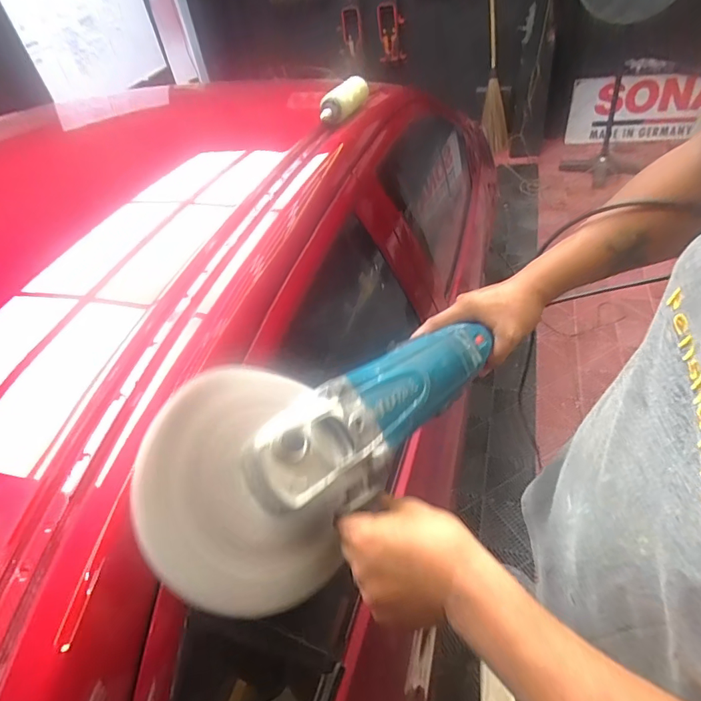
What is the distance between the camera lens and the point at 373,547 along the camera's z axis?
0.358 metres

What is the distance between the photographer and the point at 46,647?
351 millimetres

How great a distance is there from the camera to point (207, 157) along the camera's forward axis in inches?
49.56

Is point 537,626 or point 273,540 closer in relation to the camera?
point 537,626

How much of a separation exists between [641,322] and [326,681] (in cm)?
254.6

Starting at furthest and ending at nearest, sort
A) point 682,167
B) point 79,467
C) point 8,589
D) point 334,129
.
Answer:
1. point 334,129
2. point 682,167
3. point 79,467
4. point 8,589

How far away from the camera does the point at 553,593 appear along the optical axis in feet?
1.567

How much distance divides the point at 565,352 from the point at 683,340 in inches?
91.62

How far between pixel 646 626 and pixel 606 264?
352 mm

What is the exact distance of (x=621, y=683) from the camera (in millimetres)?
286

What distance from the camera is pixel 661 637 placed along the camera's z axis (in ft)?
1.029

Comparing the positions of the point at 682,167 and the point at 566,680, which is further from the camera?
the point at 682,167

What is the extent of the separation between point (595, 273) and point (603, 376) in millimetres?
2022

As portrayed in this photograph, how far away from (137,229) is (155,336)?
2.371ft

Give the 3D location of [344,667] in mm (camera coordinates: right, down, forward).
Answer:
(-7, 400, 575)

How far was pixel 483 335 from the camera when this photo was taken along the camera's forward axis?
0.521 metres

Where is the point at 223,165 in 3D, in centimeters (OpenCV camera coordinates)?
(-37.5, -54.6, 134.3)

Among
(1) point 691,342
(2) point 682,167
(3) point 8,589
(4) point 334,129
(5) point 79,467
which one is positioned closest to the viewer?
(1) point 691,342

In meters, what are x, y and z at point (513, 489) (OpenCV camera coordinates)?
(0.676, 0.574, 1.888)

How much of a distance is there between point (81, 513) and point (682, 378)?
1.563 ft

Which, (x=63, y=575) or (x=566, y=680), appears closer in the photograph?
(x=566, y=680)

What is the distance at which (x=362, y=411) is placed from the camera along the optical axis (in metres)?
0.393

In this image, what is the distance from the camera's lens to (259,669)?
0.838 metres
